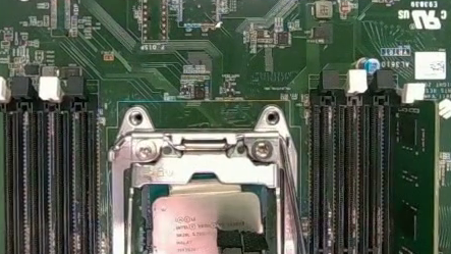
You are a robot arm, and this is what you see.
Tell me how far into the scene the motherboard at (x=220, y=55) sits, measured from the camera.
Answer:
Approximately 17.0 cm
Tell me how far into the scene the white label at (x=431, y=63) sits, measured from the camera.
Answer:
Approximately 17.1 cm
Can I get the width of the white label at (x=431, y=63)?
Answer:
Approximately 1.4 cm
